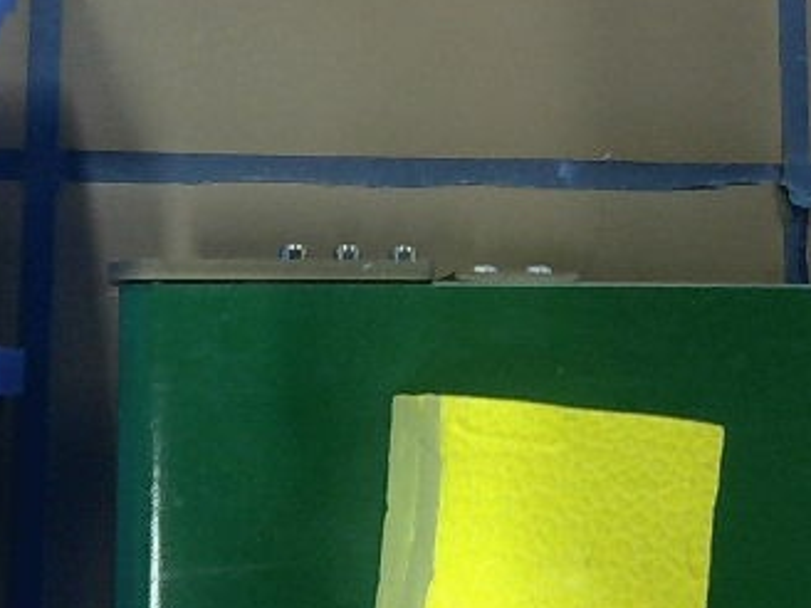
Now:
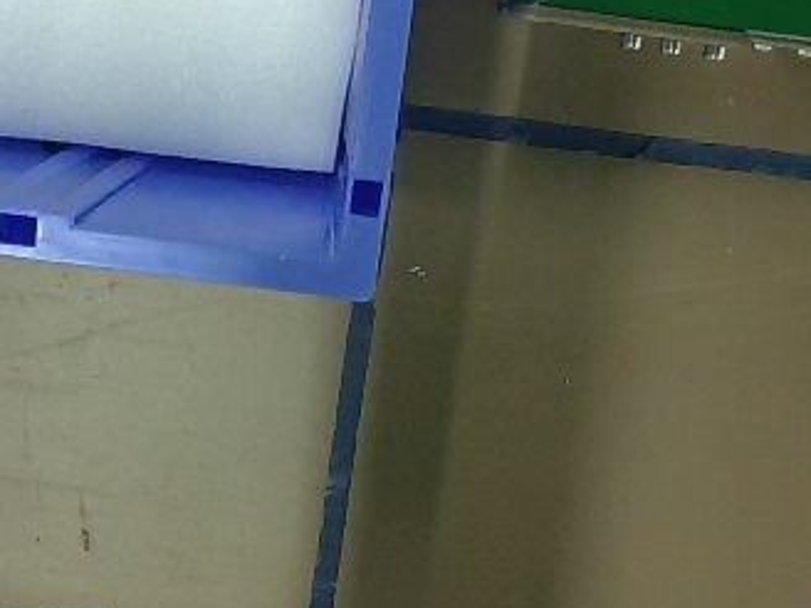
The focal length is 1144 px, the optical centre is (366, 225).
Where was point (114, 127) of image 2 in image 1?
out of view
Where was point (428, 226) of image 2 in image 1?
out of view
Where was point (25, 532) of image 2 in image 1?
out of view
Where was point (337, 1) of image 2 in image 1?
out of view
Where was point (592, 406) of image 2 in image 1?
out of view
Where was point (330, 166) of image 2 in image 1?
out of view
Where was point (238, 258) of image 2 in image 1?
out of view
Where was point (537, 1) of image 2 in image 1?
out of view
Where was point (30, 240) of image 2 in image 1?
out of view
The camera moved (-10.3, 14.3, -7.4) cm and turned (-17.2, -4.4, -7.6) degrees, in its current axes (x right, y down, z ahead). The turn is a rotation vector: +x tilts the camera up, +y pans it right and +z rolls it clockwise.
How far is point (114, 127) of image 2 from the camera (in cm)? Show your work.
In image 1: out of view, so can't triangulate
Depth ~ 42.0 cm
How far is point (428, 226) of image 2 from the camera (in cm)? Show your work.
In image 1: out of view, so can't triangulate
Depth ~ 46.4 cm
